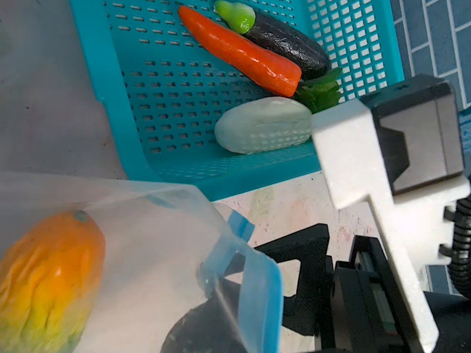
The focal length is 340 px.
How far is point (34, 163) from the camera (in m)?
0.241
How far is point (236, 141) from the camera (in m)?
0.317
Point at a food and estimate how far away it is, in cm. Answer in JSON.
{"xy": [36, 296], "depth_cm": 15.3}
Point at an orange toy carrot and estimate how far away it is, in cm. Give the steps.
Pixel: (274, 72)
Edge pixels: (187, 27), (298, 85)
Span in pixels = √((298 - 187)² + (85 - 27)²) = 125 px
Real span ≈ 12.0 cm
Depth = focal length · real span / span in pixels = 340 · 12.0 / 125 = 32.6 cm
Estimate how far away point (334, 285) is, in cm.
16.1
